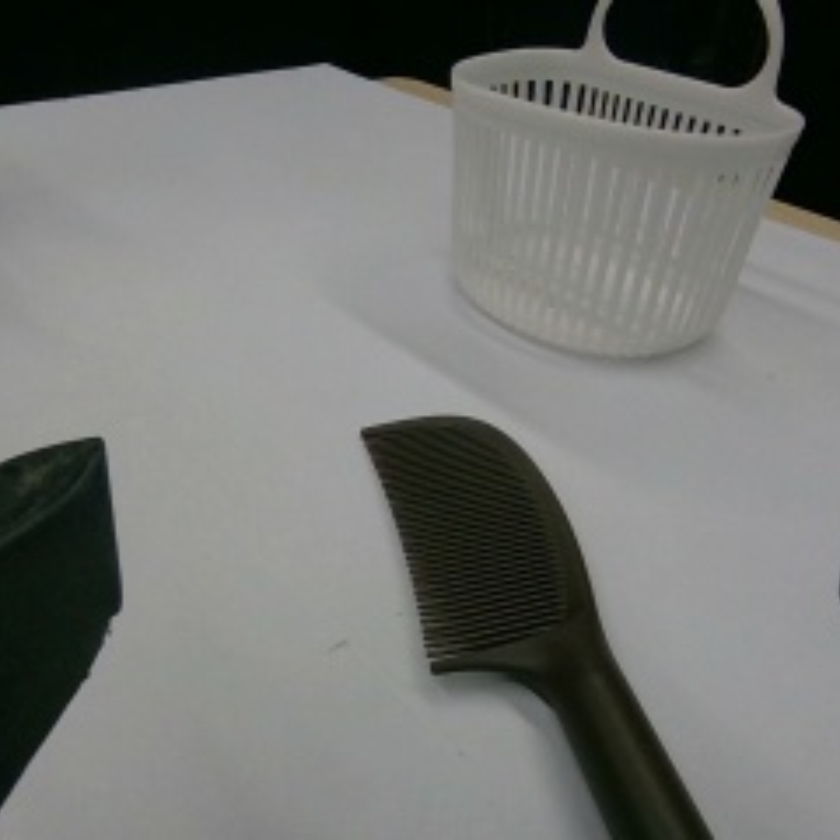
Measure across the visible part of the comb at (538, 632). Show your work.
Actual span: about 4.2 cm
Endpoints: (445, 674), (592, 608)
Span in the image = sqrt((592 - 445)^2 + (674 - 608)^2) = 161 px
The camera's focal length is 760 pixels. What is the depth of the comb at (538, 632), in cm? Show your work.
Distance = focal length * actual span / span in the image = 760 * 4.2 / 161 = 19.8 cm
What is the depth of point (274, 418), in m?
0.277
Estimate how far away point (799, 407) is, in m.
0.296
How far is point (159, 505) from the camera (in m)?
0.238
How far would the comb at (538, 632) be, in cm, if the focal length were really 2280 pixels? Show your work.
Distance = focal length * actual span / span in the image = 2280 * 4.2 / 161 = 59.5 cm
